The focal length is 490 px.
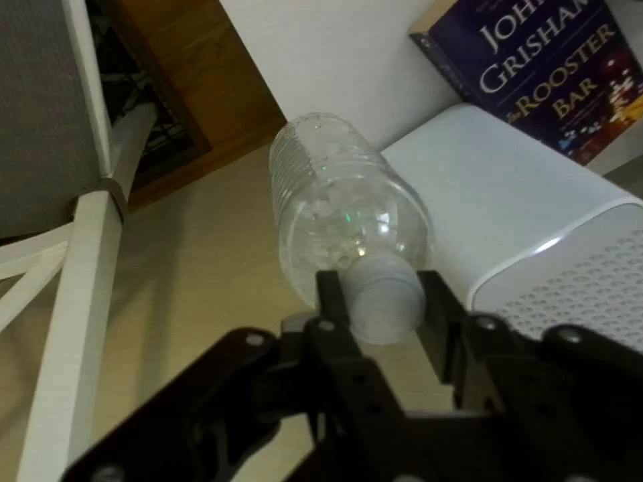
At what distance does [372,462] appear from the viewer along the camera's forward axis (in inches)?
2.91

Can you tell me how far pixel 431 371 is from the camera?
0.447 meters

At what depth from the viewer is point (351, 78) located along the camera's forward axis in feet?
1.231

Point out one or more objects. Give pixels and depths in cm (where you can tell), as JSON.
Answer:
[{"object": "clear bottle", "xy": [352, 214]}, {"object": "TV cabinet", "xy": [329, 60], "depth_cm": 36.5}]

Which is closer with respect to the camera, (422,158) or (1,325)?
(422,158)

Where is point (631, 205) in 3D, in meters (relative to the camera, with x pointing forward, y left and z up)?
(0.250, -0.150, 0.017)

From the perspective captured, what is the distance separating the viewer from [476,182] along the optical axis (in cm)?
31.3

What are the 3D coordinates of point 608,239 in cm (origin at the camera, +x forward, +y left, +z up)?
(25.4, -14.2, 0.1)

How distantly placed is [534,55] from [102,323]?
417 mm

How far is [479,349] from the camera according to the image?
11.8 centimetres

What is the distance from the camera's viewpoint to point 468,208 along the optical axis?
29.8cm

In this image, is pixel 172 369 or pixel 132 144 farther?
pixel 132 144

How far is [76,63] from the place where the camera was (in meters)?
0.472

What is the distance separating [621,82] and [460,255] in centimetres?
23.8

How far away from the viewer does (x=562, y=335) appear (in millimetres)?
124

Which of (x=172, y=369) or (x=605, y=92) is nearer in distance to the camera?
(x=605, y=92)

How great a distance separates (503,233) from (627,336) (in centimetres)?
8.9

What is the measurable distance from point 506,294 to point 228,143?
0.857m
